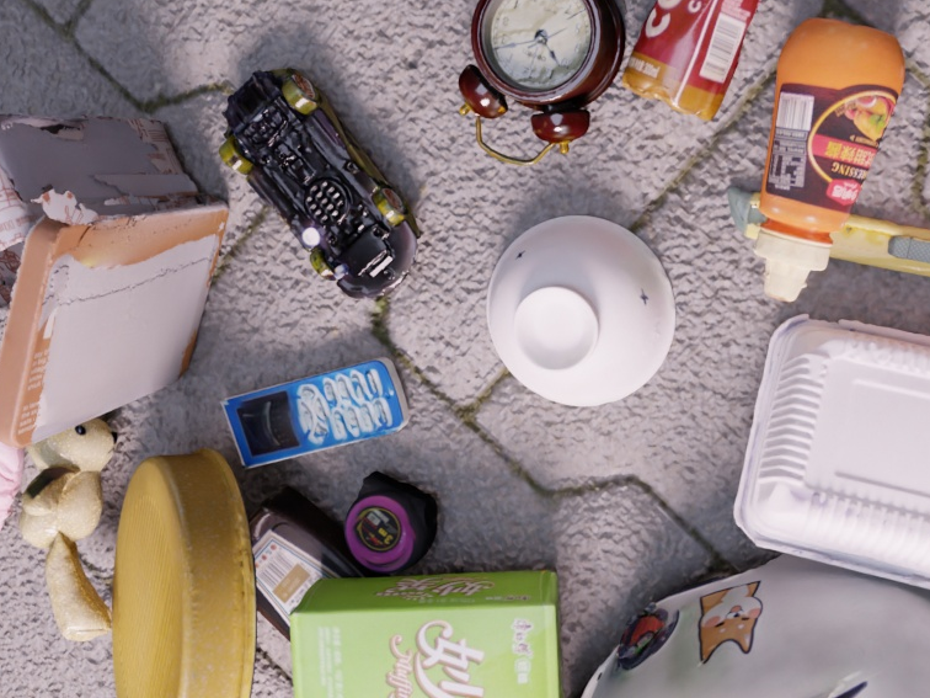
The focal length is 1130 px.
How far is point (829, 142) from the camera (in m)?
0.575
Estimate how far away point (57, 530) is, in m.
0.714
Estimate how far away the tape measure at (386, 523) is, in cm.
72.6
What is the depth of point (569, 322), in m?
0.628
